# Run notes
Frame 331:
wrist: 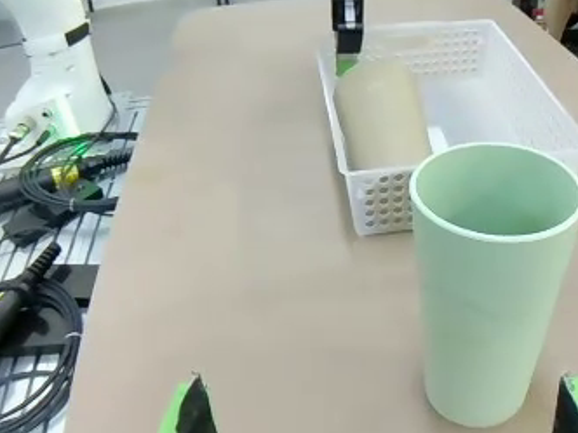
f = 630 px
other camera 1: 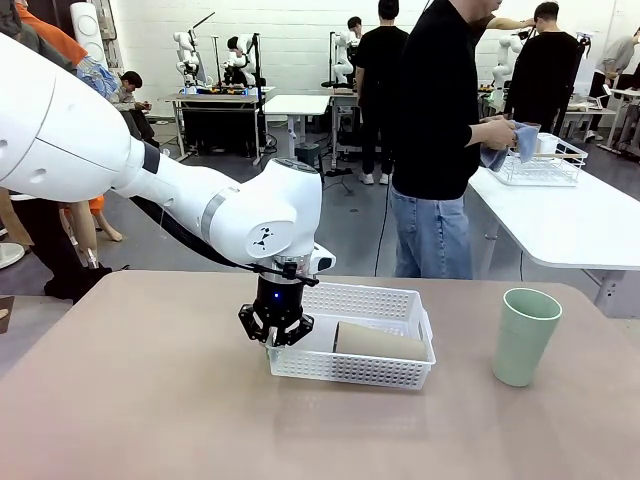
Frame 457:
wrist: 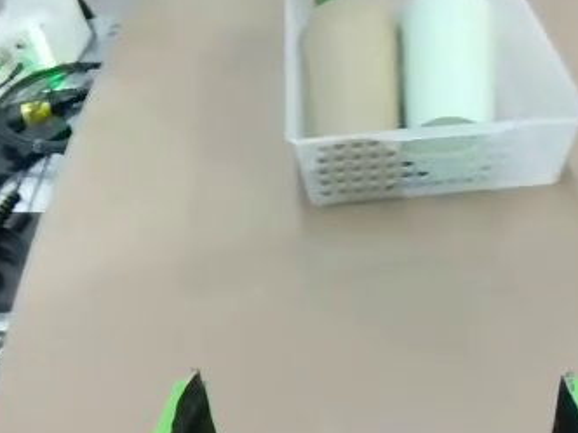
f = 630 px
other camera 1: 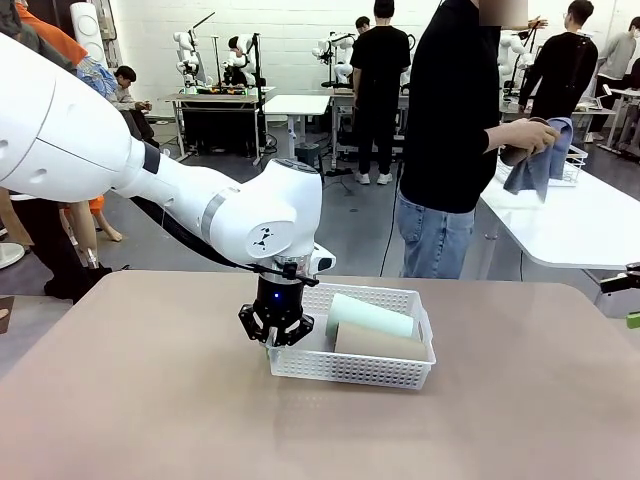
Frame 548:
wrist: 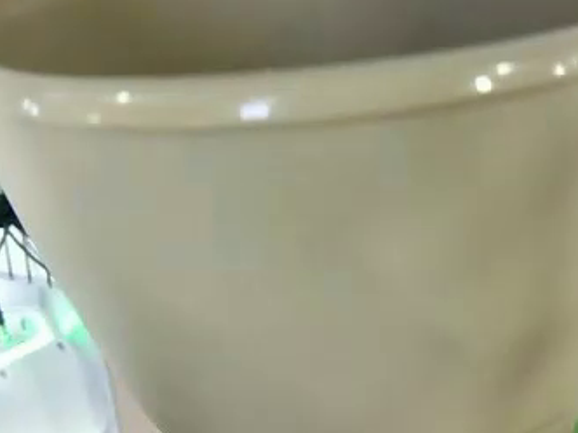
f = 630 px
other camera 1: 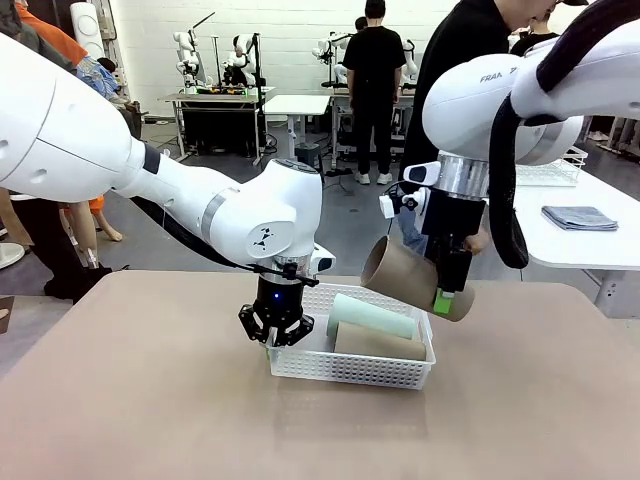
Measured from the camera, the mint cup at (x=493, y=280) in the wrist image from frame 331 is 0.279 m away.
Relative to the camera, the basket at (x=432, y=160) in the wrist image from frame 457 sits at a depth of 0.429 m.
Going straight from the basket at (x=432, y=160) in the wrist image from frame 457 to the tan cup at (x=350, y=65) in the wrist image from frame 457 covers 0.097 m.
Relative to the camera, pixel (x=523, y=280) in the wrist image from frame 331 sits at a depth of 0.278 m.
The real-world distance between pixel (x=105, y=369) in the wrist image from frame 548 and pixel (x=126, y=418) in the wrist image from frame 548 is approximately 0.204 m.
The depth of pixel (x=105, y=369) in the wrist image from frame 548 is 0.620 m.
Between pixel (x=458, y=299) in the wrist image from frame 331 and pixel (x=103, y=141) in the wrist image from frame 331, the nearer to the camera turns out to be pixel (x=458, y=299) in the wrist image from frame 331.
